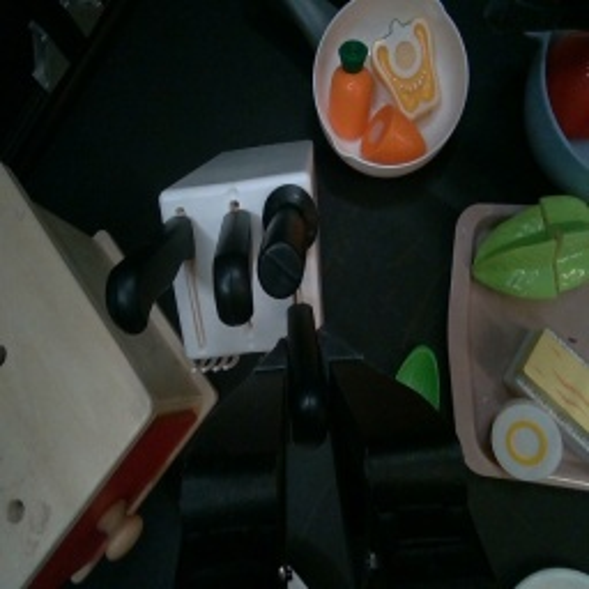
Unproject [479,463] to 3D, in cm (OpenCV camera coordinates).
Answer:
(12.6, 8.6, 24.6)

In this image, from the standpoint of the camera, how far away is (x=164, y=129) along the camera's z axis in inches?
12.45

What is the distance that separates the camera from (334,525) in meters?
0.260

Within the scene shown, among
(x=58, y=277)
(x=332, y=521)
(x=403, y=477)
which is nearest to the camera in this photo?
(x=403, y=477)

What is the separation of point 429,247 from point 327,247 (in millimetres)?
78

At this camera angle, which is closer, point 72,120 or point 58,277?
point 58,277

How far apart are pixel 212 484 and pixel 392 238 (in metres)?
0.239

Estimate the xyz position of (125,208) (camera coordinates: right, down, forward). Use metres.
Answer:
(-0.147, -0.058, 0.310)

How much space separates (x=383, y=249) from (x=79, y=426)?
0.714 feet

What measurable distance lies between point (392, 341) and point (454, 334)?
0.145ft

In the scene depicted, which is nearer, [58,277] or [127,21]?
[58,277]

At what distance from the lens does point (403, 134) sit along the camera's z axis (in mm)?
263

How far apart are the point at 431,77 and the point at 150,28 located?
25.3cm

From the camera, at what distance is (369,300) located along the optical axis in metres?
0.278

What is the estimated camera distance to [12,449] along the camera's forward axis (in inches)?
7.05

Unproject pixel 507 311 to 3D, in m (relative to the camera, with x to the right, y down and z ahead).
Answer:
(0.154, 0.008, 0.261)

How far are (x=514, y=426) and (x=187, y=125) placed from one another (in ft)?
1.008

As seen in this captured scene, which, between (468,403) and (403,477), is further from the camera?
(468,403)

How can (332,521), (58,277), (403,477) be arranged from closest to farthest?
(403,477)
(58,277)
(332,521)

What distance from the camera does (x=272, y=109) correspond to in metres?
0.308

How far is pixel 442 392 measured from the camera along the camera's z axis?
262 millimetres

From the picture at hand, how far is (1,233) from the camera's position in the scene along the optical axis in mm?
196

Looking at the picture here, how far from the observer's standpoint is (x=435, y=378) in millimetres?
256
